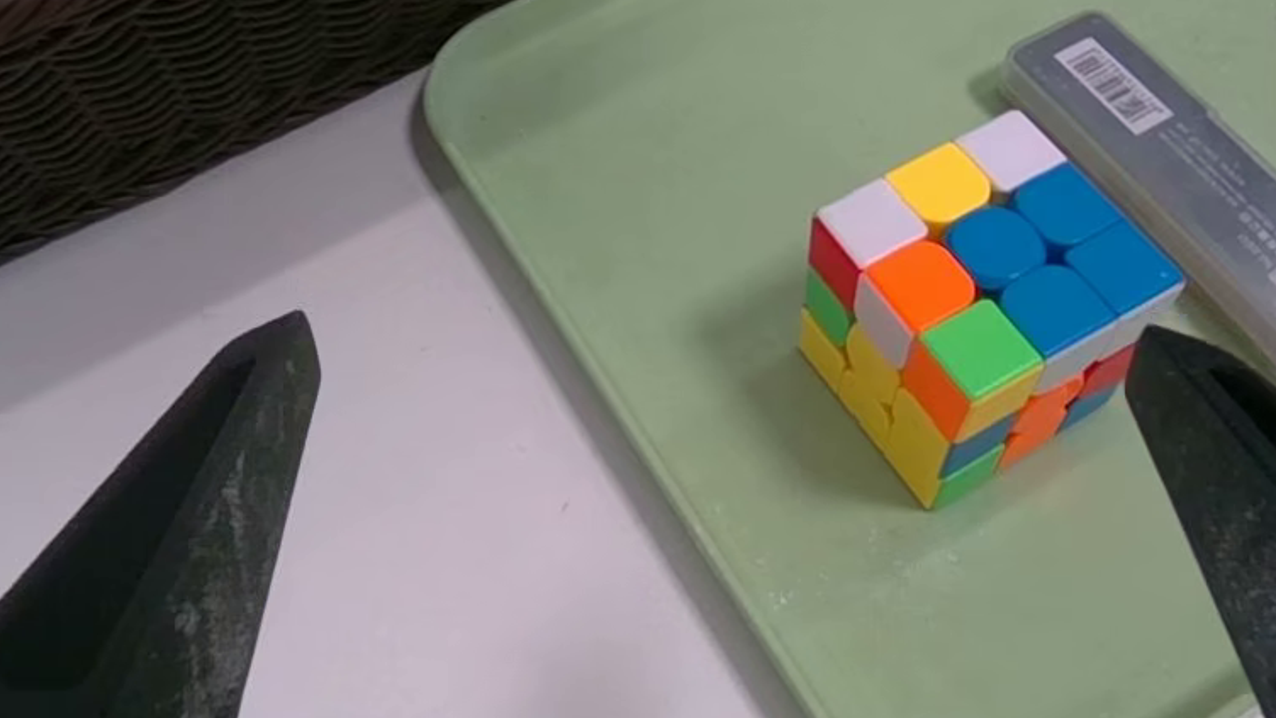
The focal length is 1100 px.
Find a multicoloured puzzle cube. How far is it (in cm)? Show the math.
Pixel: (986, 286)
Endpoints: (842, 401), (1103, 196)
Size in the image = sqrt((1103 - 842)**2 + (401 - 196)**2) = 332 px
True size ~ 7.3 cm
Distance from the camera = focal length * true size / size in the image = 1100 * 7.3 / 332 = 24.2 cm
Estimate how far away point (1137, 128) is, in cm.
28.7
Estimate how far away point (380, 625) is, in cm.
25.6
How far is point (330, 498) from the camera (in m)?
0.273
